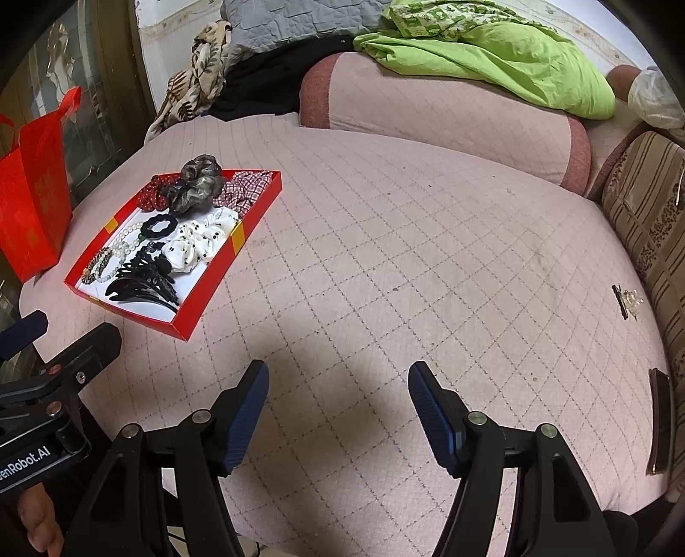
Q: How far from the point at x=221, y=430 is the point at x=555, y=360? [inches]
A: Close to 11.4 in.
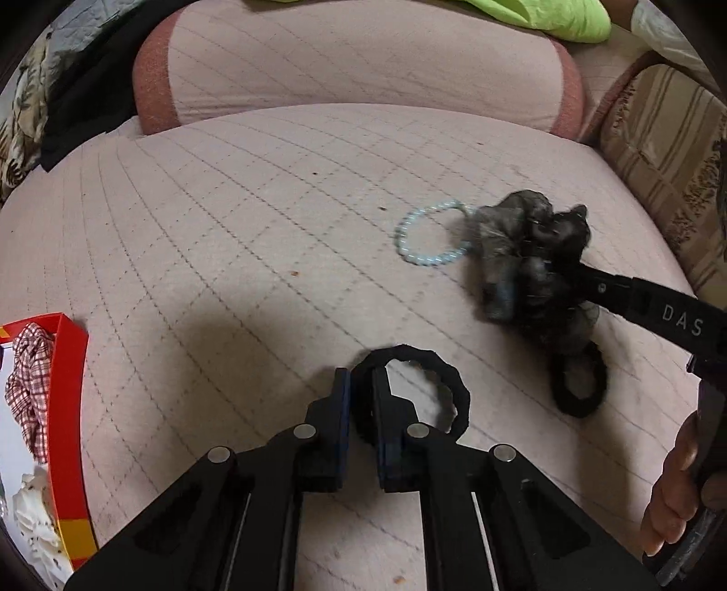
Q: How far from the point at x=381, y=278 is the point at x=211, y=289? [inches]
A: Close to 3.9 in.
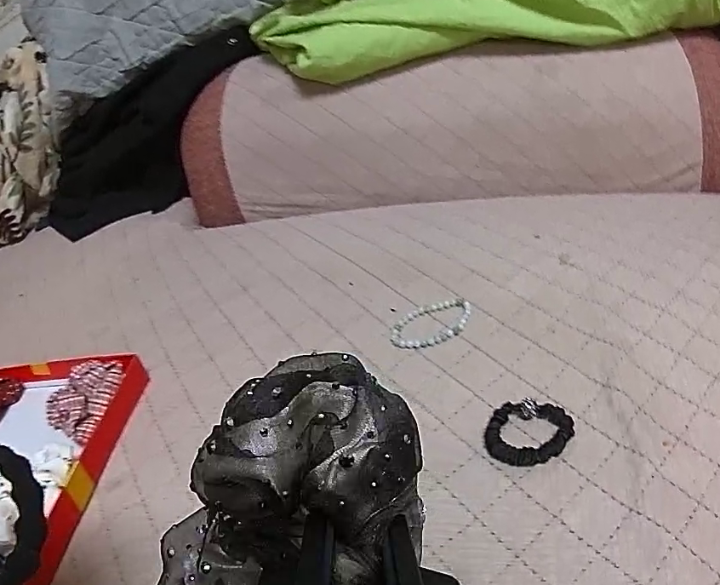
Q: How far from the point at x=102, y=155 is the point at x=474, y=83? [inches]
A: Close to 23.2 in.
